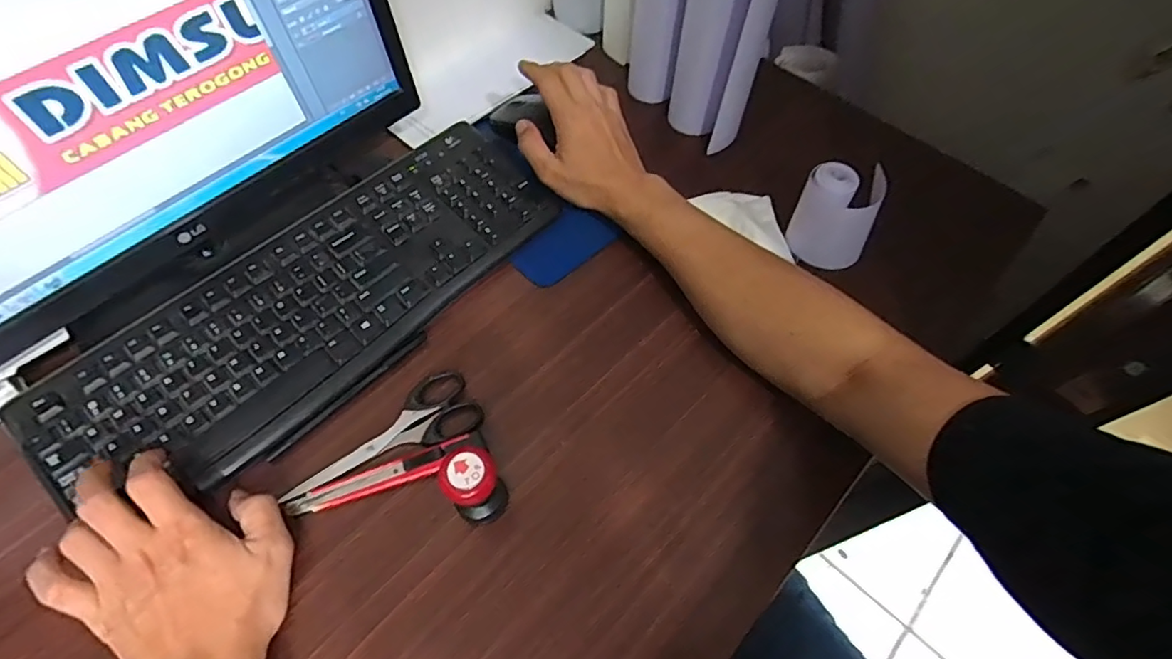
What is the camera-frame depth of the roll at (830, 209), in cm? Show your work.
Edge pixels: (876, 164), (831, 270)
Physical size across the line of sight ≈ 10.3 cm
Size in pixels = √((876 − 831)² + (270 − 164)²) = 115 px
Focal length ≈ 570 px
Distance from the camera = focal length × physical size / size in pixels = 570 × 10.3 / 115 = 51.1 cm
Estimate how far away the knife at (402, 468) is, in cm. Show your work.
Edge pixels: (286, 512), (484, 442)
Physical size across the line of sight ≈ 15.4 cm
Size in pixels = √((484 − 286)² + (512 − 442)²) = 210 px
Distance from the camera = focal length × physical size / size in pixels = 570 × 15.4 / 210 = 41.8 cm
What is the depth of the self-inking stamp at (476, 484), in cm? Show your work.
Edge pixels: (455, 448), (490, 520)
Physical size across the line of sight ≈ 5.4 cm
Size in pixels = √((490 − 455)² + (520 − 448)²) = 80 px
Distance from the camera = focal length × physical size / size in pixels = 570 × 5.4 / 80 = 38.5 cm
